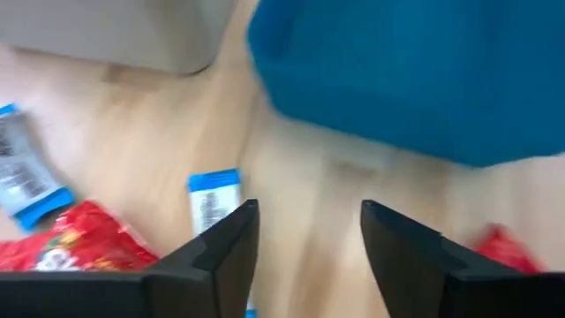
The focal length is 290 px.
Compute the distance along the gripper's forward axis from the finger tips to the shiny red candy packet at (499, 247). 44mm
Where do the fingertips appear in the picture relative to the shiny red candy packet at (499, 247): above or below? above
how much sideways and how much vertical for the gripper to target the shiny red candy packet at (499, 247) 117mm to the right, then 50mm down
